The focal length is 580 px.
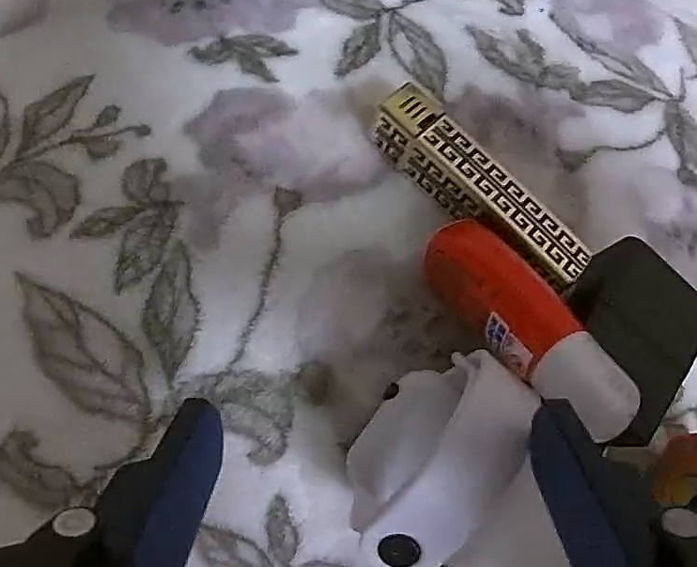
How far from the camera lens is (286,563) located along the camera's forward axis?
0.147 meters

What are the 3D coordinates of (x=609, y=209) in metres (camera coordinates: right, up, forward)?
(0.096, 0.027, 0.196)

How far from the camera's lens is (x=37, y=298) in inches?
6.15

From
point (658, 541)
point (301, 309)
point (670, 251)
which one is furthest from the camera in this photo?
point (670, 251)

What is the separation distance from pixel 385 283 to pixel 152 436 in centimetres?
8.2

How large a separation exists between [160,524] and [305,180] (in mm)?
122

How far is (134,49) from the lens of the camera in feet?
0.612

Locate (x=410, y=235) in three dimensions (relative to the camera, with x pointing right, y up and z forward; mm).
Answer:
(20, 15, 181)

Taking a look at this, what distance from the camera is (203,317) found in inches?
6.44

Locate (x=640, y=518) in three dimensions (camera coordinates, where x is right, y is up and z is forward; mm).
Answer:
(45, -37, 77)

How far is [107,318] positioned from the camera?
159 mm

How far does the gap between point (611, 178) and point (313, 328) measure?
12.6 centimetres

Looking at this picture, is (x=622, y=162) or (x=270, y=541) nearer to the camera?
(x=270, y=541)

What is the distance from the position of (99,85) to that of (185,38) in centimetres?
3.6

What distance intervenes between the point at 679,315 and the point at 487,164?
0.251 feet

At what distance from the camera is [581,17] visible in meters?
0.218

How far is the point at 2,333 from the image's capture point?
0.496 feet

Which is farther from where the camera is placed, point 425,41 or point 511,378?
point 425,41

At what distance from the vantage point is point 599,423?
127 mm

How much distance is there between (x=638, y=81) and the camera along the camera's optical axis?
217 mm

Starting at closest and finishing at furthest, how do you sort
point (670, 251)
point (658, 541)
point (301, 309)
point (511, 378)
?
point (658, 541), point (511, 378), point (301, 309), point (670, 251)

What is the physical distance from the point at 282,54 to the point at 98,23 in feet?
0.239

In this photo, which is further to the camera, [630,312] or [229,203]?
[229,203]
